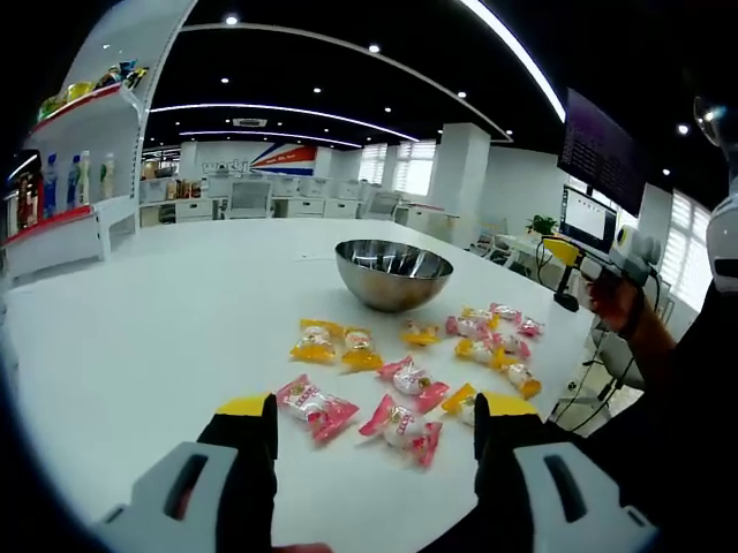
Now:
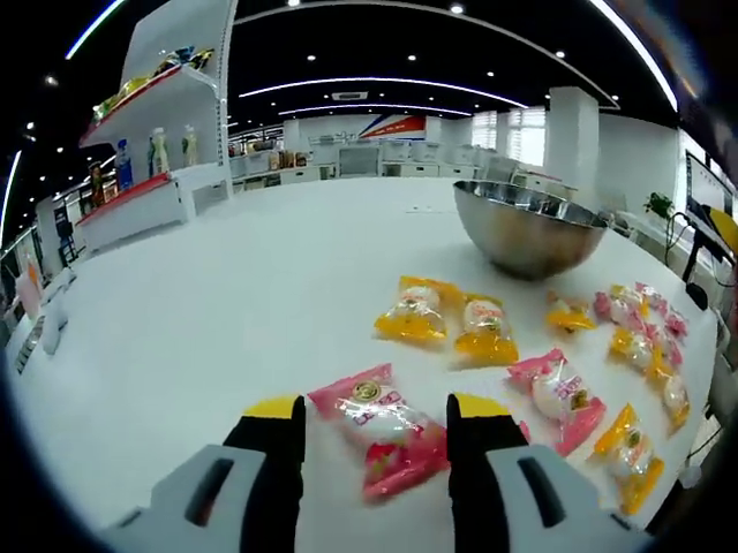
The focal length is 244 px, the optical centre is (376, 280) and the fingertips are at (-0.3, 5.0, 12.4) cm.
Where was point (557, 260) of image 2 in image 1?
[410, 301]
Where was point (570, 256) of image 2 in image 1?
[420, 297]
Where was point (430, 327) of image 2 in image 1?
[325, 351]
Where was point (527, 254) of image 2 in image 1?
[387, 299]
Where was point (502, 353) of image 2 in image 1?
[371, 362]
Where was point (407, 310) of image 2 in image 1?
[310, 342]
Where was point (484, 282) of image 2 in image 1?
[359, 318]
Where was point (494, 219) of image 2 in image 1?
[362, 278]
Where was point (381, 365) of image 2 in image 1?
[301, 375]
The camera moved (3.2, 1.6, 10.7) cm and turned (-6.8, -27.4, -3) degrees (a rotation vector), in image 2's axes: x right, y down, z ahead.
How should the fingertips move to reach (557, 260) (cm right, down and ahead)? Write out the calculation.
Same point in image 1: (410, 301)
Lens distortion: too large to triangulate
Depth ≈ 18.3 cm
Right of the camera ≈ 17.1 cm
Down from the camera ≈ -1.9 cm
From the fingertips = (right, down, depth) − fingertips = (17.1, -1.9, 18.3) − (-0.3, 5.0, 12.4) = (17.4, -6.9, 5.9) cm
Would the fingertips close on that exact spot? no
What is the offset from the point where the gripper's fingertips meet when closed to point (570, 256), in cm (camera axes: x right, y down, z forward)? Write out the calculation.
Same point in image 1: (420, 297)
Lens distortion: too large to triangulate
Depth ≈ 17.3 cm
Right of the camera ≈ 18.1 cm
Down from the camera ≈ -2.3 cm
From the fingertips = (right, down, depth) − fingertips = (18.1, -2.3, 17.3) − (-0.3, 5.0, 12.4) = (18.4, -7.3, 4.9) cm
Would the fingertips close on that exact spot? no
